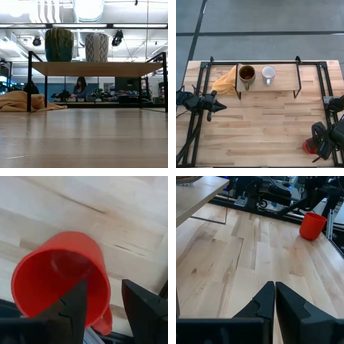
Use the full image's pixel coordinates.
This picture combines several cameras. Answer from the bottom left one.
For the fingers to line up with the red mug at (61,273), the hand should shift 2.2 inches left.
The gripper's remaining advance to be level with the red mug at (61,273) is 3.9 inches.
